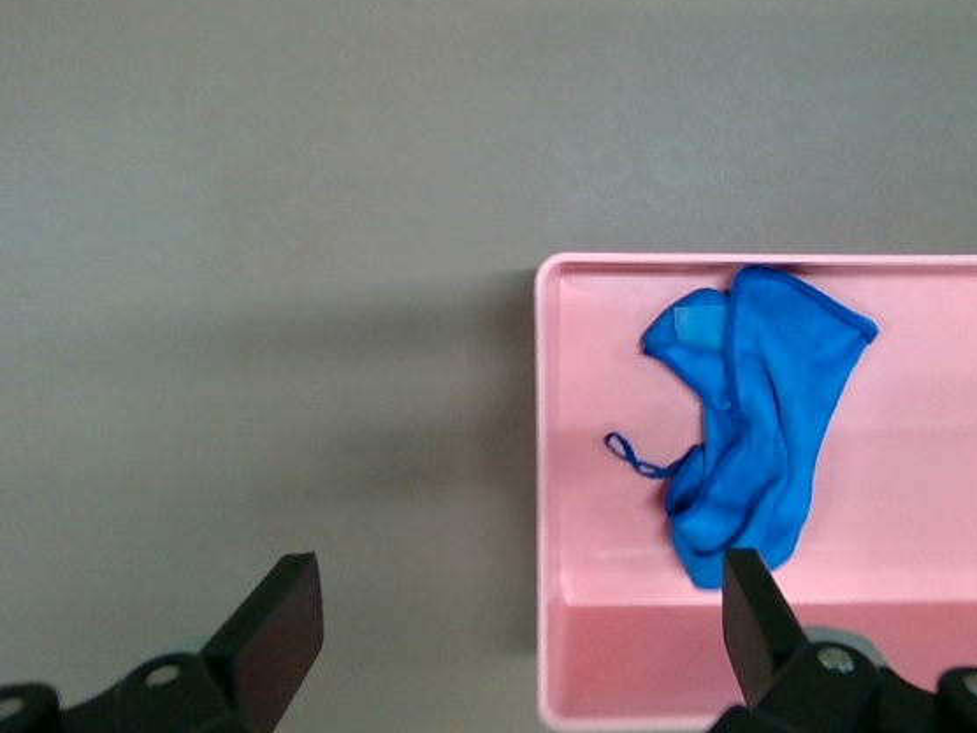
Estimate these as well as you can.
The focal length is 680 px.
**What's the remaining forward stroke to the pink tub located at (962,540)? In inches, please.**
Around 10.2in

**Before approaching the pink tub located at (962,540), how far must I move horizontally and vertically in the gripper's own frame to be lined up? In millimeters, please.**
270mm to the right / 119mm down

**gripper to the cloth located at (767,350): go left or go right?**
Right

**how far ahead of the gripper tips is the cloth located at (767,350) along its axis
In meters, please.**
Around 0.229m

